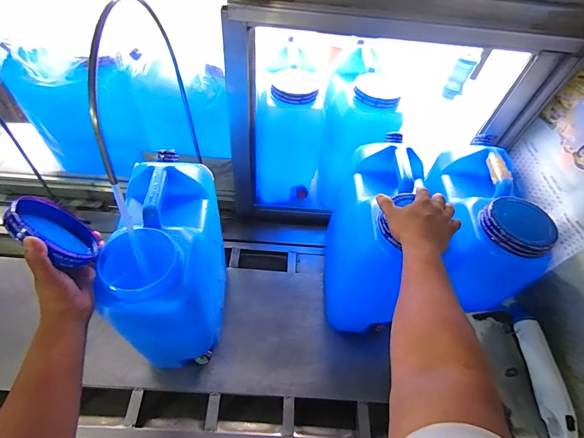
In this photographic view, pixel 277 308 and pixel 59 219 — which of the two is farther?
pixel 277 308

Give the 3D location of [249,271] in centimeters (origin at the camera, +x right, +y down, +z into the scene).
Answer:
(-12.4, 15.4, 94.0)

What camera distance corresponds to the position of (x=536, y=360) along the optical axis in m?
0.567

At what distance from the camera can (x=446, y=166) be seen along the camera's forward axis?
74.3 cm

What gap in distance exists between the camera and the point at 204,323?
0.573 metres

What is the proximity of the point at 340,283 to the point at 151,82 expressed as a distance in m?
0.664

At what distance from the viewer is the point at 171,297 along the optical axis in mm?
478

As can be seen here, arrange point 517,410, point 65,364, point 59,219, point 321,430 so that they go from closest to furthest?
1. point 65,364
2. point 59,219
3. point 517,410
4. point 321,430

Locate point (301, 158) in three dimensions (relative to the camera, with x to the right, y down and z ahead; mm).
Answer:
(25, -175, 949)

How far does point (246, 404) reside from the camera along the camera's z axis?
2.593 feet

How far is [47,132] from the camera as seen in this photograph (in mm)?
911

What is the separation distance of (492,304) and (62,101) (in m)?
1.167

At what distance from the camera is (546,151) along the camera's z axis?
689 millimetres

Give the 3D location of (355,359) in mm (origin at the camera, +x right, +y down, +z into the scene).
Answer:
(155, 345, 796)

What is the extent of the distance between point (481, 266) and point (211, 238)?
0.521m

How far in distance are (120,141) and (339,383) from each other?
0.883 meters

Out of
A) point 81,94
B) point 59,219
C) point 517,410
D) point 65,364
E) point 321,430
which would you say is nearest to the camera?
point 65,364

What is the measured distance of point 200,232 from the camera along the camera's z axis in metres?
0.589

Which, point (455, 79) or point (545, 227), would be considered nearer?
point (545, 227)

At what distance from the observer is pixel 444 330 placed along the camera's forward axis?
33.6cm

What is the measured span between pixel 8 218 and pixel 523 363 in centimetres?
82.0

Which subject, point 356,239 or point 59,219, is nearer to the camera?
point 59,219

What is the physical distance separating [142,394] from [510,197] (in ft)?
2.843
